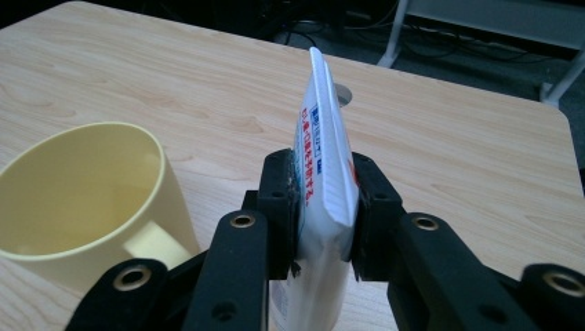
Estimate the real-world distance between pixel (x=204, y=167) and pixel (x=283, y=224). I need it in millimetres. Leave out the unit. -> 224
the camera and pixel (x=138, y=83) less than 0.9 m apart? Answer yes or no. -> Yes
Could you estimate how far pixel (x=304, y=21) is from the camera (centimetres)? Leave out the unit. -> 189.8
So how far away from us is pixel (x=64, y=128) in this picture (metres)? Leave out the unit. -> 0.325
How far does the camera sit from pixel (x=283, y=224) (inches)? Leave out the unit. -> 3.1
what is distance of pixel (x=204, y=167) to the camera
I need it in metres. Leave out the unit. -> 0.286
